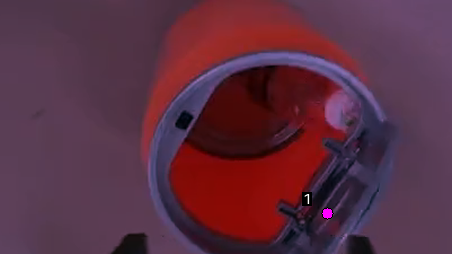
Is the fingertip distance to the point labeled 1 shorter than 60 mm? Nope.
